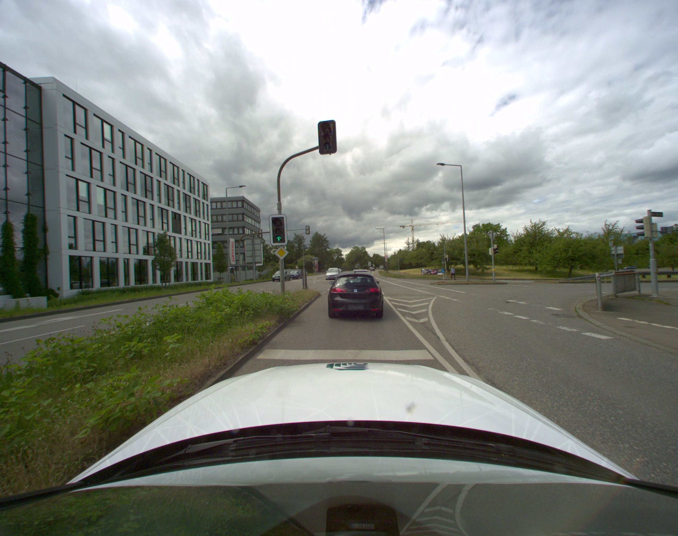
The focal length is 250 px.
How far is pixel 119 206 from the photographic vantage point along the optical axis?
27516 millimetres

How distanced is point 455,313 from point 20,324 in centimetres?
1404

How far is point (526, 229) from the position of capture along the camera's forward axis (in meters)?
39.3

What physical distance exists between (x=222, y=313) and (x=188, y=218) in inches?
1623

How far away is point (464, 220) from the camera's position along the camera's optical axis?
2216 centimetres

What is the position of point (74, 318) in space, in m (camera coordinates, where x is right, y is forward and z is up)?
(-9.52, 8.98, -1.82)

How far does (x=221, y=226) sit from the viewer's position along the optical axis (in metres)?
64.3

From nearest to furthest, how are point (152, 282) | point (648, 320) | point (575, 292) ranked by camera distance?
point (648, 320)
point (575, 292)
point (152, 282)

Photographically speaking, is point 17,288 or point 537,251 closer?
point 17,288

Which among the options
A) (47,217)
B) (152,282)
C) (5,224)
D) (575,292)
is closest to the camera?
(575,292)

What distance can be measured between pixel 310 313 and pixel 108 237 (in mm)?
28759

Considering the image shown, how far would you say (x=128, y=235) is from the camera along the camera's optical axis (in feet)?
93.9

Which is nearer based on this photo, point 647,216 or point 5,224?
point 647,216

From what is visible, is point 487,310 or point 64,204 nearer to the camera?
point 487,310

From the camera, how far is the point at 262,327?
538 cm

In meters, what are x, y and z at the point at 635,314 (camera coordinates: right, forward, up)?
(8.09, 7.04, -1.32)

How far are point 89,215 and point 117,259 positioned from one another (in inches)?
196

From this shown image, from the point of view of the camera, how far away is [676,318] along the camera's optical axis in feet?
21.2

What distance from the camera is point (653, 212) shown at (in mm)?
10468

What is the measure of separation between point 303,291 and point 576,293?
13.6 meters

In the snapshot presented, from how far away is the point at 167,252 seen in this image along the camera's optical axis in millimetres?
26356

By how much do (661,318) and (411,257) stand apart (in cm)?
6327

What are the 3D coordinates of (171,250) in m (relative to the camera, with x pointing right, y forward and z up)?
(-18.10, 26.70, 1.65)
